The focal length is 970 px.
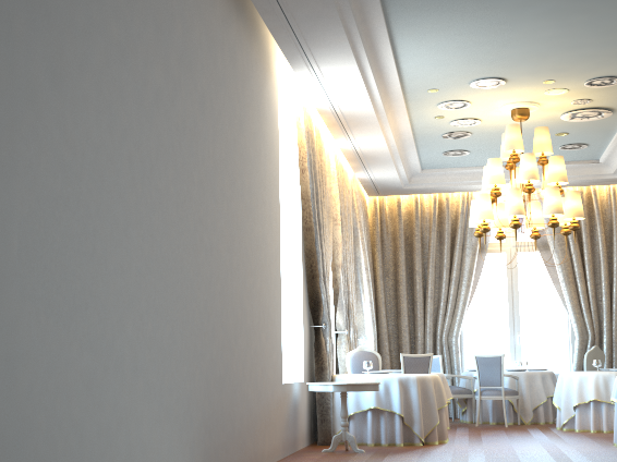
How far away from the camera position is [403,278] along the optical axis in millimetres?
17802

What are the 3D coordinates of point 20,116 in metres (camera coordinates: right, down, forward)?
(-1.29, -0.51, 4.24)

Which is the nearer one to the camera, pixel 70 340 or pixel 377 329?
pixel 70 340

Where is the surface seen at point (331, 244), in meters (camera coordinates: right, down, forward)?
(0.31, 0.19, 13.19)

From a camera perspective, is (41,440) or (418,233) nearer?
(41,440)

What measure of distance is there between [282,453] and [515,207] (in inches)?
173

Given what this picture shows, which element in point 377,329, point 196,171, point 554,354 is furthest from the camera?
point 554,354

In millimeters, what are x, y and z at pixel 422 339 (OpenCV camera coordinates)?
(2035, 1952, 17587)

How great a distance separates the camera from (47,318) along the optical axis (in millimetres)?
4430

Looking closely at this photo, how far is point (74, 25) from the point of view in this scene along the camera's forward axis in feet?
16.1

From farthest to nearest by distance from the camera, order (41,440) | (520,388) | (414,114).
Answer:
(520,388) → (414,114) → (41,440)

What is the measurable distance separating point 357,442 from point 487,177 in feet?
12.5

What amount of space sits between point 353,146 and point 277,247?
4.17 m

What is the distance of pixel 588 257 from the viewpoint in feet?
56.9

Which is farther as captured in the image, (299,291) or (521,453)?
(299,291)

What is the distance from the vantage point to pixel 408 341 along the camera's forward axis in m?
17.6

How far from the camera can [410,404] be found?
1168 cm

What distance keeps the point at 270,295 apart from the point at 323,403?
254cm

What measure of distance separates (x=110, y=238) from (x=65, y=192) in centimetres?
64

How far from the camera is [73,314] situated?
4.74 meters

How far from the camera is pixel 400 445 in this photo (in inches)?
453

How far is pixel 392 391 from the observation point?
11644 millimetres

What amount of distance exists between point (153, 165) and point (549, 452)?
21.1 feet
